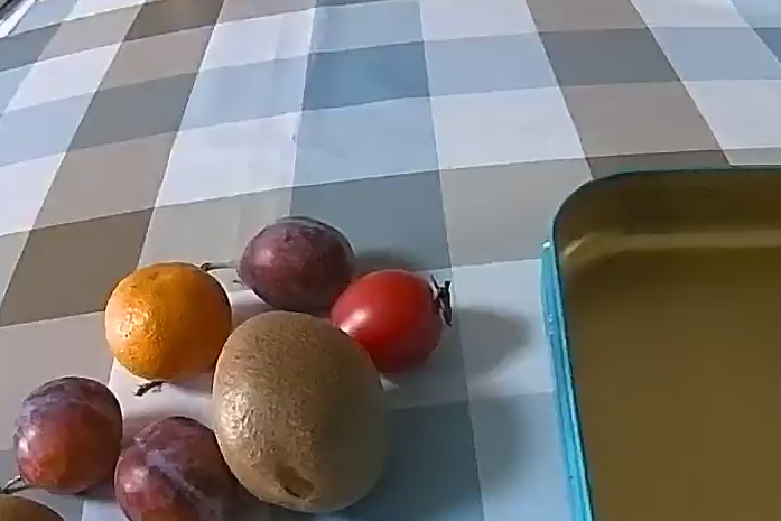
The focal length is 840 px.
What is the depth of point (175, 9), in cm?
49.6
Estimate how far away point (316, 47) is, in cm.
44.1
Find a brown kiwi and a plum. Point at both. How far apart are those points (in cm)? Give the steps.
Brown kiwi: pixel (296, 394), depth ≈ 21.5 cm
Plum: pixel (170, 481), depth ≈ 21.7 cm
Gap in the image plane ≈ 4.4 cm
Depth gap = 21.7 - 21.5 = 0.2 cm
Distance = √(gap in the image plane² + depth gap²) = √(4.4² + 0.2²) = 4.4 cm
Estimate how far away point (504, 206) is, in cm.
33.9
